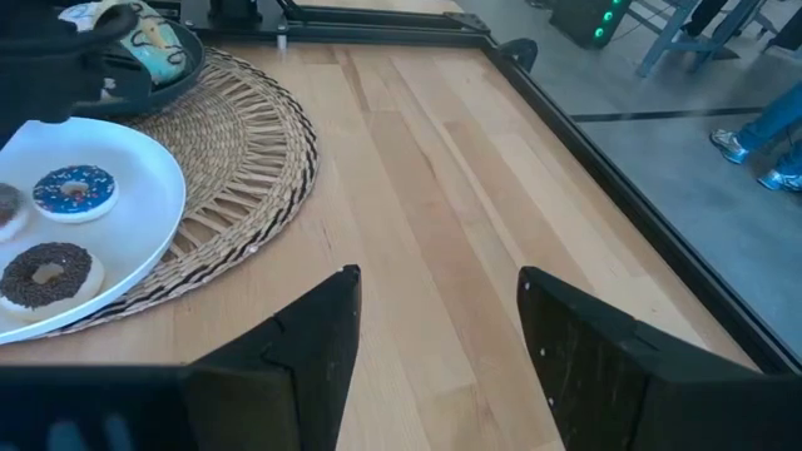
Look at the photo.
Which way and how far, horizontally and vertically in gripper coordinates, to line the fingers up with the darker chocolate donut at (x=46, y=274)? 22.4 cm to the left, 5.8 cm down
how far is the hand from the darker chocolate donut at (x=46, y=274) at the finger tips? 26.0 cm
